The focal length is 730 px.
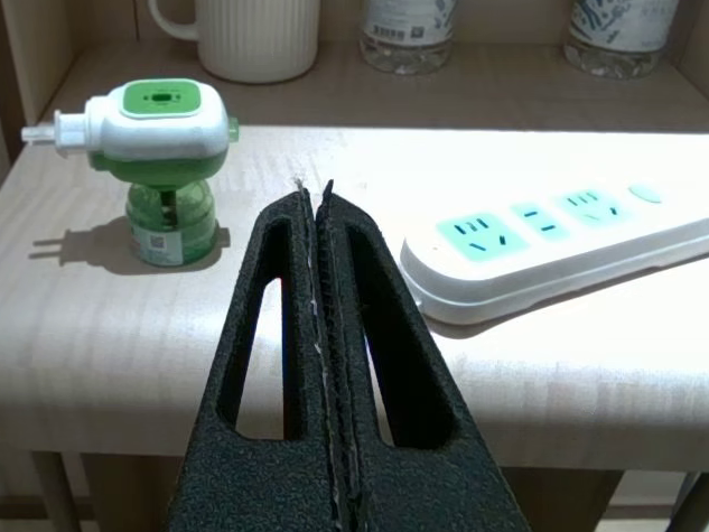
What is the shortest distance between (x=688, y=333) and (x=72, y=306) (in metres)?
0.28

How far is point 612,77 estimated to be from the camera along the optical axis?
0.56m

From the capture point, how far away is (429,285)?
1.081 feet

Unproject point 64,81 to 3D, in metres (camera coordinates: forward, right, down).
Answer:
(0.520, -0.219, -0.140)

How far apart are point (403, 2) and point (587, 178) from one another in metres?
0.18

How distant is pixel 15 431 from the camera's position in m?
0.34

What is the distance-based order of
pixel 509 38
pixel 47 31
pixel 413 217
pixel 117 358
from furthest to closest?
pixel 509 38, pixel 47 31, pixel 413 217, pixel 117 358

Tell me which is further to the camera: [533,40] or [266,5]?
[533,40]

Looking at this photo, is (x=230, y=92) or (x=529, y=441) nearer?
(x=529, y=441)

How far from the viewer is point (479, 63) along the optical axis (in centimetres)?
57.4

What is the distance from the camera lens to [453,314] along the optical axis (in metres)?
0.33

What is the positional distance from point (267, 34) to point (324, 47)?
0.286ft

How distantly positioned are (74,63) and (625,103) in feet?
1.34

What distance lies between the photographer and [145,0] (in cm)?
56.4

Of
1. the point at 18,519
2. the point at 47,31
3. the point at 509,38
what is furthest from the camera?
the point at 18,519

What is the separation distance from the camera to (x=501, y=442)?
0.34m

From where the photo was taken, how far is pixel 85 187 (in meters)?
0.41

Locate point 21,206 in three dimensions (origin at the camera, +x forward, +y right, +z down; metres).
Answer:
(0.392, -0.190, -0.034)

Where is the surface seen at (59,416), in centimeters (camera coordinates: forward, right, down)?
(33.4, -14.1, 7.2)

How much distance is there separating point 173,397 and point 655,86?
0.42m

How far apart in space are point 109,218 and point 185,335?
101mm

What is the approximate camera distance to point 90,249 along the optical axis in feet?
1.21

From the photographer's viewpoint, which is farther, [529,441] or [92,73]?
[92,73]
